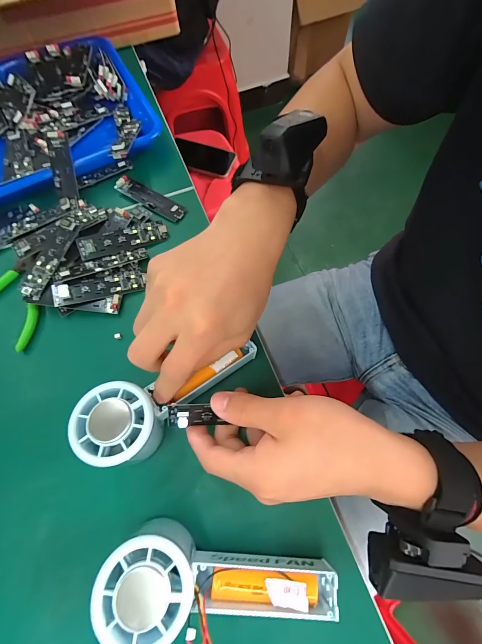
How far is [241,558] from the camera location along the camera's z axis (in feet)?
0.70

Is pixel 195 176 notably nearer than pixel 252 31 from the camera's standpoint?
Yes

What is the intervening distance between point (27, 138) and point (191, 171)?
36.0 centimetres

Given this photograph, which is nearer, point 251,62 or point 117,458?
point 117,458

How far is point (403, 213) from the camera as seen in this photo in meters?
1.19

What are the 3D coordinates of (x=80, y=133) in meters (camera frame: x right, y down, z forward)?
(-0.209, -0.246, 0.397)

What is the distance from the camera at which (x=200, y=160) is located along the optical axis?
0.87m

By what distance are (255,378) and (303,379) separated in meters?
0.22

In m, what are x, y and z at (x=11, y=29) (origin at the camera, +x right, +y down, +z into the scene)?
(-0.318, -0.407, 0.423)

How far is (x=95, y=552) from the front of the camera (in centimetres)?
23.7

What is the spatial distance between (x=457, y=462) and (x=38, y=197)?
480 millimetres

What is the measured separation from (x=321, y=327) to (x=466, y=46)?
312 mm

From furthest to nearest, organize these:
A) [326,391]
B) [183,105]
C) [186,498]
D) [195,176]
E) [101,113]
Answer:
[183,105], [195,176], [326,391], [101,113], [186,498]

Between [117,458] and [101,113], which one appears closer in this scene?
[117,458]

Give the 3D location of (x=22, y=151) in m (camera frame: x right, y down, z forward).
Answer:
(-0.276, -0.215, 0.386)

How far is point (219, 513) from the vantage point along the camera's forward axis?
0.24 metres

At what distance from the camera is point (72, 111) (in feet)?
1.34

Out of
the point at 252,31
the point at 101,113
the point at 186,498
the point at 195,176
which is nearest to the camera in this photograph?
the point at 186,498

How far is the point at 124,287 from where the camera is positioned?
12.50 inches

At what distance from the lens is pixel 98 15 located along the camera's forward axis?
1.422ft

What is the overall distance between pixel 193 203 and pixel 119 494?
30.9 centimetres

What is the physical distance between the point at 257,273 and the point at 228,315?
4.0 cm

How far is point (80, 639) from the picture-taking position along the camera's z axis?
0.730 ft
